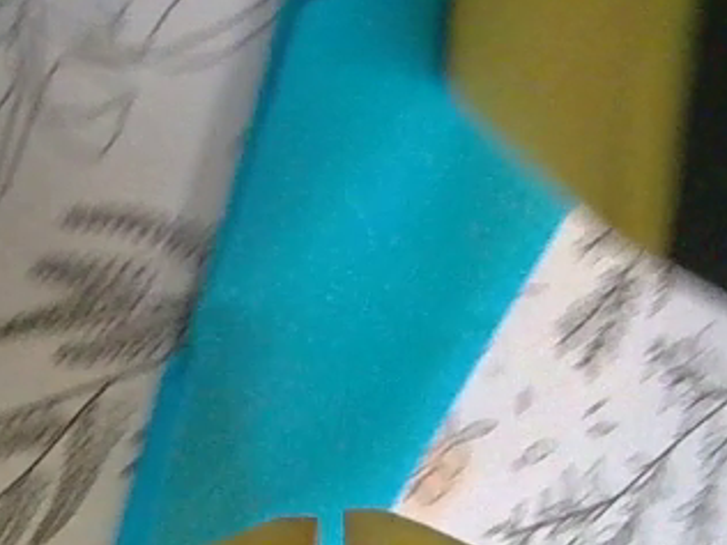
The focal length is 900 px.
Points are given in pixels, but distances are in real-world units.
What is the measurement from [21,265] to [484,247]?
6.1 cm

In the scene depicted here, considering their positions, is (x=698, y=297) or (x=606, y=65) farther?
(x=698, y=297)

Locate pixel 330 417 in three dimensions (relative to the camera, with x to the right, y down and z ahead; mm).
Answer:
(-4, 18, 112)

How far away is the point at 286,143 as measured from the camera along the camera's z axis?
0.100m

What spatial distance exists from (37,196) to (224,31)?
1.02 inches

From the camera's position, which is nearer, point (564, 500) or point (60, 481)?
point (60, 481)

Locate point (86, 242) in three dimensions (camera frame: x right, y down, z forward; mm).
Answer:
(-28, -3, 89)

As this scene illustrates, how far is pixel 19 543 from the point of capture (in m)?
0.091

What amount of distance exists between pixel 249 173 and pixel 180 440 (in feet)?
0.100

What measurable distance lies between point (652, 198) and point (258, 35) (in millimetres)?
44

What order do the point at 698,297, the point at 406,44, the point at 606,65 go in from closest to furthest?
the point at 606,65
the point at 406,44
the point at 698,297

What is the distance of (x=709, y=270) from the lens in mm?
81

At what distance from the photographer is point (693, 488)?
0.165 m

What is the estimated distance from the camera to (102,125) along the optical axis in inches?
3.43

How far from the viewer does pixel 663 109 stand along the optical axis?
7.9cm

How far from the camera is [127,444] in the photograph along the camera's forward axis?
9.6cm

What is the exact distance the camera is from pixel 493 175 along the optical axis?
0.119 m

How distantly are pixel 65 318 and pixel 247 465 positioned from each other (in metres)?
0.030

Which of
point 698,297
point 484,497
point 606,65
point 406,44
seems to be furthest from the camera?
point 698,297

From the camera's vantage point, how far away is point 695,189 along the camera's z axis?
7.9 centimetres

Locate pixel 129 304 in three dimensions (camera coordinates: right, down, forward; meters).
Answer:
(-0.024, 0.003, 0.093)

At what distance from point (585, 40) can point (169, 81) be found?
0.135 ft

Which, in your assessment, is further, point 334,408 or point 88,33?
point 334,408
